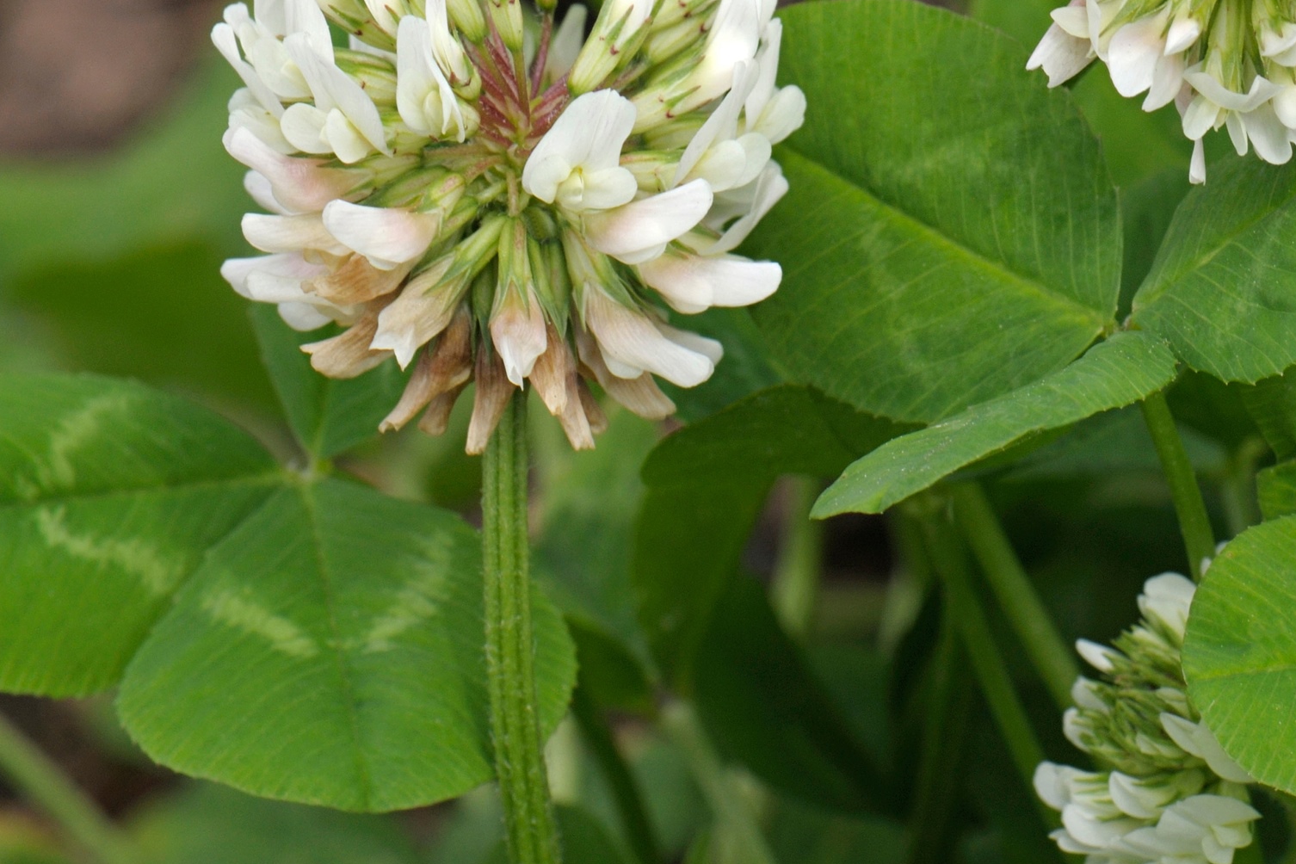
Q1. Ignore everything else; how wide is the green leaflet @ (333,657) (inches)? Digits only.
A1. 0.5

